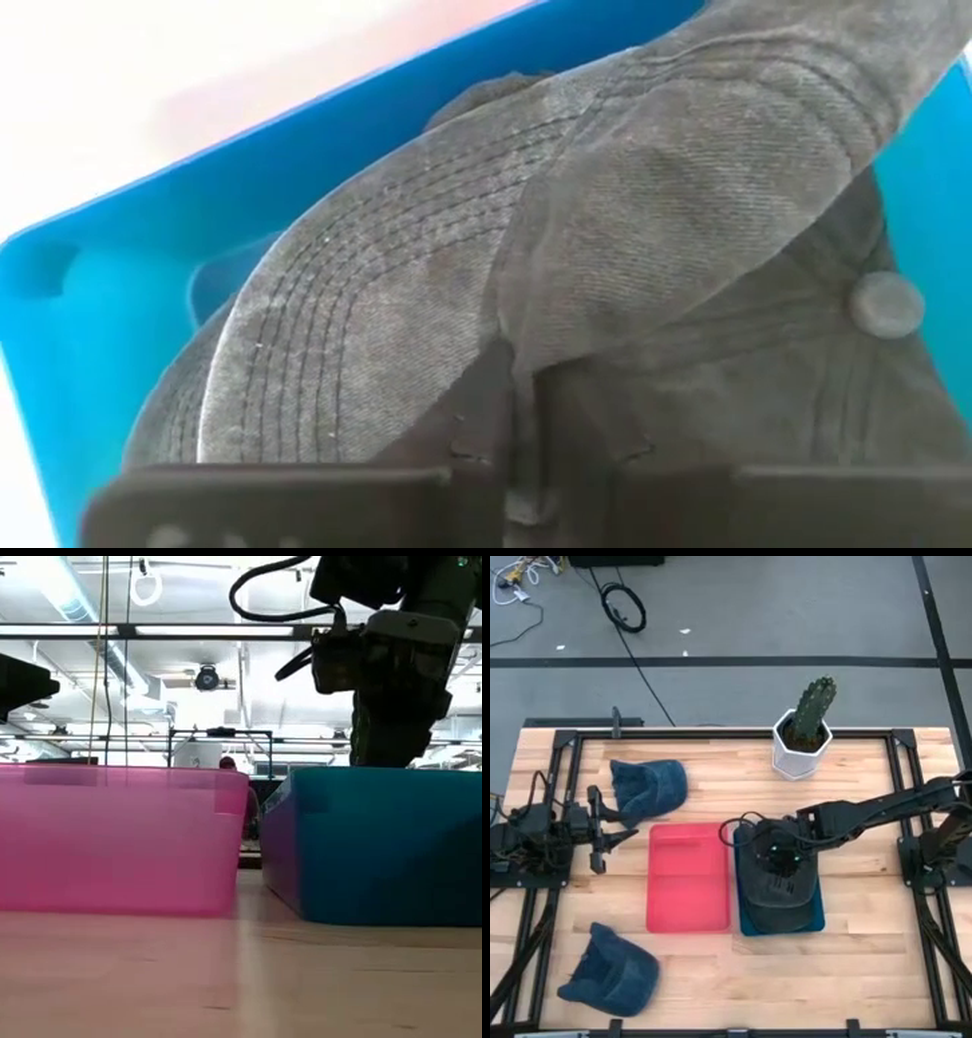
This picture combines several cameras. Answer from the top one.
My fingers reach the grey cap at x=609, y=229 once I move 0.5 inches right, 1.2 inches up and 0.2 inches back.
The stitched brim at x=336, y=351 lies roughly 1.7 inches from the fingertips.
